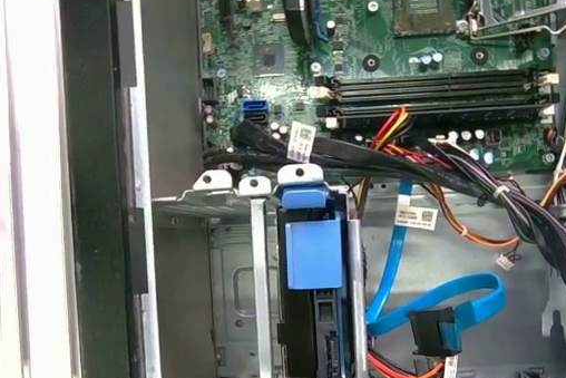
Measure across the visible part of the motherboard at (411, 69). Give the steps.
Physical span ≈ 24.0 cm
Endpoints: (202, 69), (550, 69)
Span in pixels = 550 - 202 = 348 px
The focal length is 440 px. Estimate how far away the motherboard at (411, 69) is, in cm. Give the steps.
Distance = focal length × physical span / span in pixels = 440 × 24.0 / 348 = 30.3 cm
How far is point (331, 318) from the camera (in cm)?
17.6
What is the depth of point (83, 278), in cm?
15.7
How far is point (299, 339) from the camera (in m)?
0.176
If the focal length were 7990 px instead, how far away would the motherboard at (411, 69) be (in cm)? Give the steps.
Distance = focal length × physical span / span in pixels = 7990 × 24.0 / 348 = 551.0 cm
